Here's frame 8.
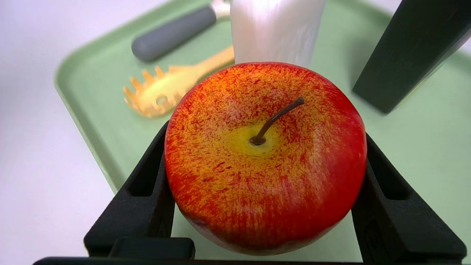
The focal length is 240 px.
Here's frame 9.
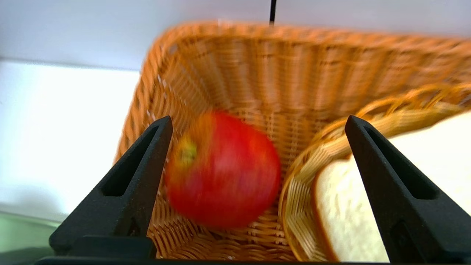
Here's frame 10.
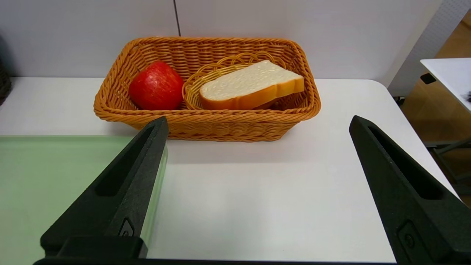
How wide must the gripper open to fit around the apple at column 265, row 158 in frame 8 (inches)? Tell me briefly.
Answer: 2.7 inches or so.
